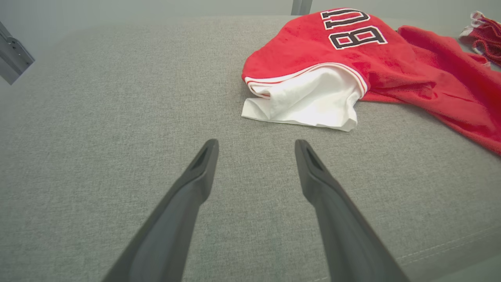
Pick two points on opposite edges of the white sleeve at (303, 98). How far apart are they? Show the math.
Actual span ≈ 6.1 cm
Opposite edges: (301, 124), (307, 68)
Span in pixels = √((307 − 301)² + (124 − 68)²) = 56 px
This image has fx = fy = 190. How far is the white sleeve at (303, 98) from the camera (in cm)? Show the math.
Depth = focal length × actual span ÷ span in pixels = 190 × 6.1 ÷ 56 = 20.7 cm
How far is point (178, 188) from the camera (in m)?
0.073
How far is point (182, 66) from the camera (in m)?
0.262
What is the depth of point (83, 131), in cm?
19.5
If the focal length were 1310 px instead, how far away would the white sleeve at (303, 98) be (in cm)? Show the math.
Depth = focal length × actual span ÷ span in pixels = 1310 × 6.1 ÷ 56 = 142.7 cm
